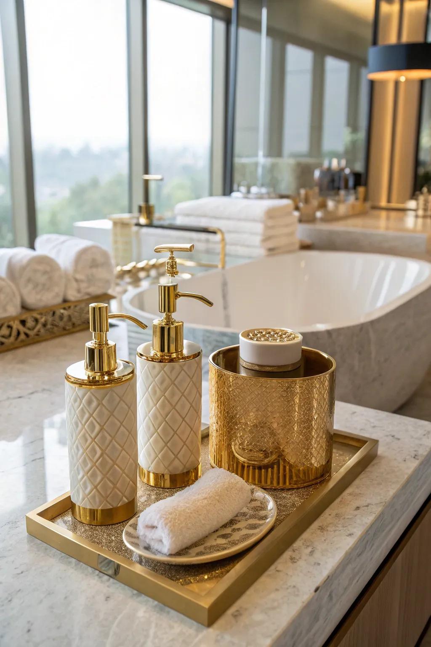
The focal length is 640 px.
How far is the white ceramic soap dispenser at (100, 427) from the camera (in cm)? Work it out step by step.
Endpoints: (107, 304), (94, 524)
Actual size ≈ 20.9 cm
Size in pixels = √((107 - 94)² + (524 - 304)²) = 220 px
Distance = focal length × actual size / size in pixels = 640 × 20.9 / 220 = 60.8 cm
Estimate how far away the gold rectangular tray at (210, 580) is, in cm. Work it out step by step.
Endpoints: (26, 531), (378, 449)
Actual size ≈ 33.2 cm
Size in pixels = √((378 - 26)² + (531 - 449)²) = 361 px
Distance = focal length × actual size / size in pixels = 640 × 33.2 / 361 = 58.9 cm
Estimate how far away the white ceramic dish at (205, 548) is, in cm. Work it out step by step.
Endpoints: (125, 546), (276, 505)
Actual size ≈ 14.4 cm
Size in pixels = √((276 - 125)² + (546 - 505)²) = 156 px
Distance = focal length × actual size / size in pixels = 640 × 14.4 / 156 = 59.1 cm
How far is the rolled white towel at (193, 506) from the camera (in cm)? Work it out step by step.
Endpoints: (143, 541), (244, 481)
Actual size ≈ 10.7 cm
Size in pixels = √((244 - 143)² + (541 - 481)²) = 117 px
Distance = focal length × actual size / size in pixels = 640 × 10.7 / 117 = 58.5 cm
